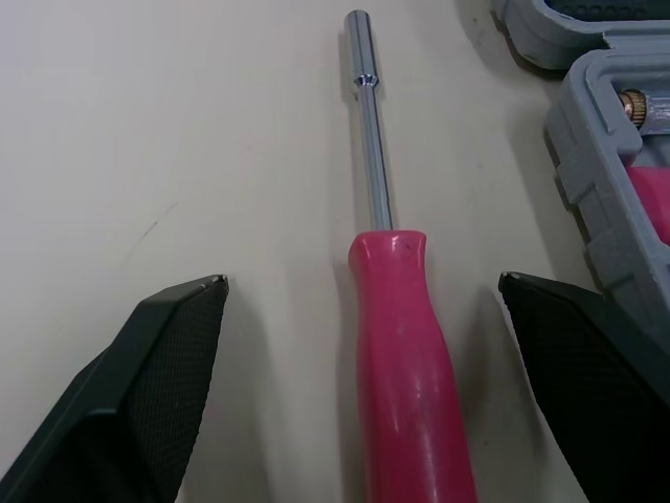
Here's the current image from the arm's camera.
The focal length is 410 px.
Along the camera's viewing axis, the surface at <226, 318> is 10.2 centimetres out.
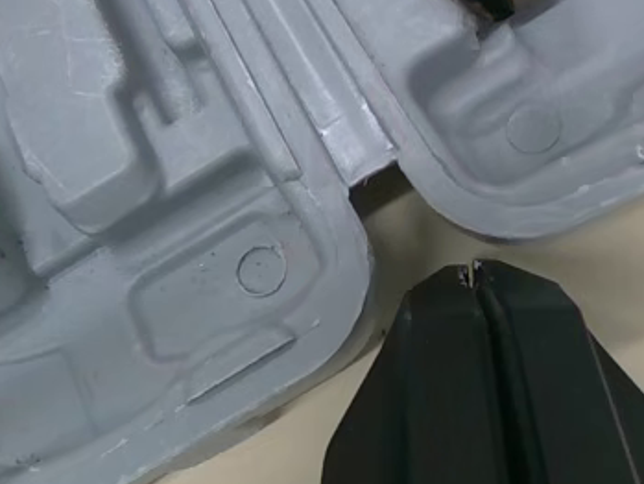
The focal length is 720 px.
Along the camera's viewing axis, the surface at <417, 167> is 10.3 centimetres out.
